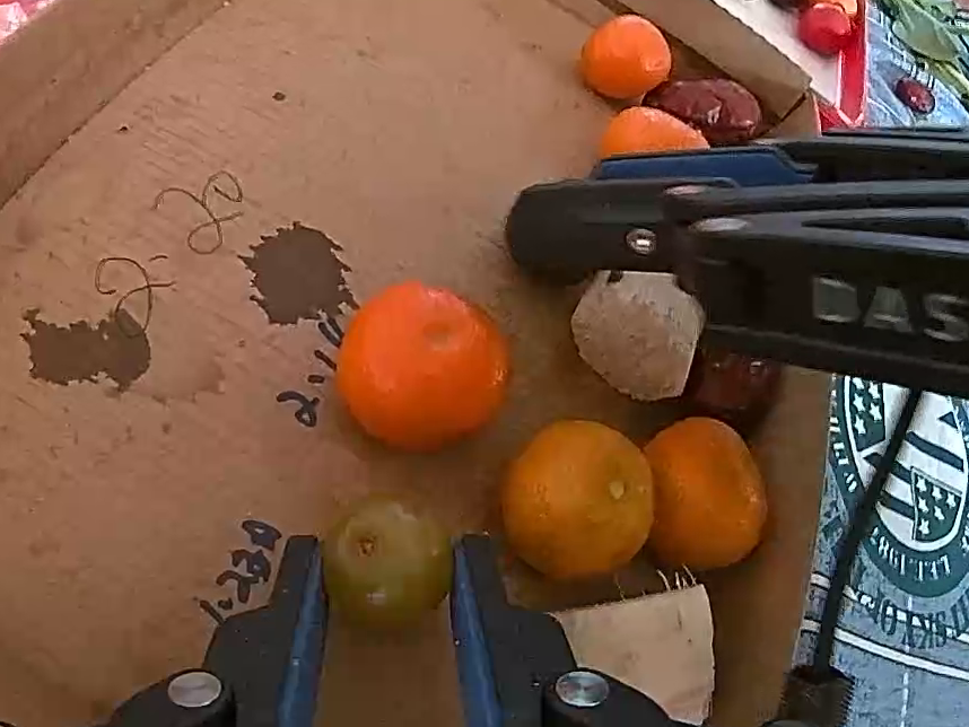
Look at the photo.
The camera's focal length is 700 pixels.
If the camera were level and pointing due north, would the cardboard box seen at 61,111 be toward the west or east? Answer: West
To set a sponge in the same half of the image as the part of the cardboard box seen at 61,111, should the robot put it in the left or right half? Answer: Left
